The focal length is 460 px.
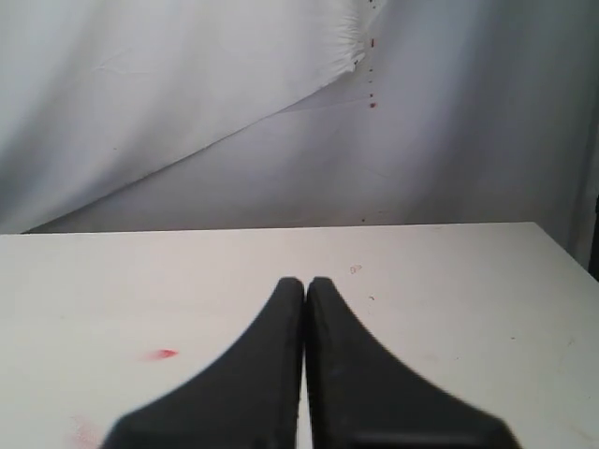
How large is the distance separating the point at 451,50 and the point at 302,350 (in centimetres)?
88.4

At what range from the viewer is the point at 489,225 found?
0.693 m

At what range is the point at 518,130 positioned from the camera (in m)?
0.934

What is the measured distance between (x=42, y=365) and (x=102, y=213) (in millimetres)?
585

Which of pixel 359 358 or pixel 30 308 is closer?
pixel 359 358

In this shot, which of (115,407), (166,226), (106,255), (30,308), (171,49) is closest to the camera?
(115,407)

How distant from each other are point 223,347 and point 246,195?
0.554 metres

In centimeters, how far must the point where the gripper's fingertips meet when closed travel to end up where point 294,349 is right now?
3.8

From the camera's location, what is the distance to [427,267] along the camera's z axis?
58.4cm

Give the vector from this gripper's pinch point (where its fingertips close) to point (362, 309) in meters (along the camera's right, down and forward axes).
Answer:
(0.069, 0.080, 0.385)

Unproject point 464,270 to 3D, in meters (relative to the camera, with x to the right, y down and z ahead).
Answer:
(0.207, 0.081, 0.576)

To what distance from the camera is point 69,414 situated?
0.384 m

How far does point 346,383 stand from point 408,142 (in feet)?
3.024

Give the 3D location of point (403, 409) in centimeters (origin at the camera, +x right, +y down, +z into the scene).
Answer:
(1.4, 2.6, 6.0)

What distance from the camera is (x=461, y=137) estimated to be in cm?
94.4

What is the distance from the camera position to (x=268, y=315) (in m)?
0.094

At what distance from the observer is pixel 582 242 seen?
101.6cm

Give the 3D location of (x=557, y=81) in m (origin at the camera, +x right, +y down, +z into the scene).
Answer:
(0.496, -0.238, 0.893)

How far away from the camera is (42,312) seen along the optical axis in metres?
0.526

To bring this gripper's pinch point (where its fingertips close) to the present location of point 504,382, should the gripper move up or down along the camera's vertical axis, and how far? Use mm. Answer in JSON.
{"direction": "down", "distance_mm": 119}

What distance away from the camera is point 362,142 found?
37.41 inches

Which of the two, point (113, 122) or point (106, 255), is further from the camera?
point (113, 122)

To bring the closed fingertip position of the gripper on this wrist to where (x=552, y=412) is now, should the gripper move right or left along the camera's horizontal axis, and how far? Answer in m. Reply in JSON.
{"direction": "right", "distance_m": 0.200}

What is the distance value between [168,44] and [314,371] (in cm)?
86.2

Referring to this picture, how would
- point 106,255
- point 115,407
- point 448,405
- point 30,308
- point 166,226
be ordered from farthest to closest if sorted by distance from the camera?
point 166,226 → point 106,255 → point 30,308 → point 115,407 → point 448,405

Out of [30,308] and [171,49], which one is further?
[171,49]

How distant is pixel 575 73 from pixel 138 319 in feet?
2.888
